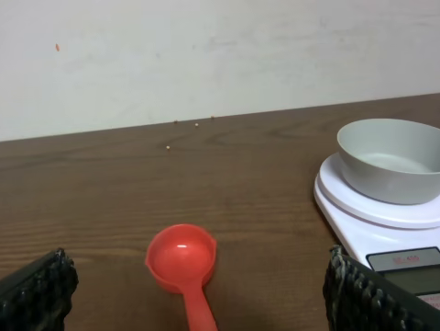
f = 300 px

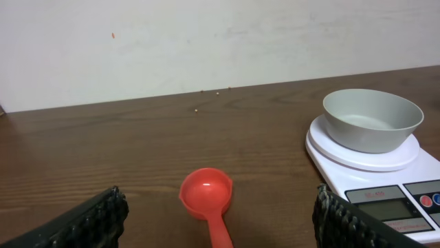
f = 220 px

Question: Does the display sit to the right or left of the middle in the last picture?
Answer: right

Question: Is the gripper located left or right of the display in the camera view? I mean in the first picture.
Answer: left

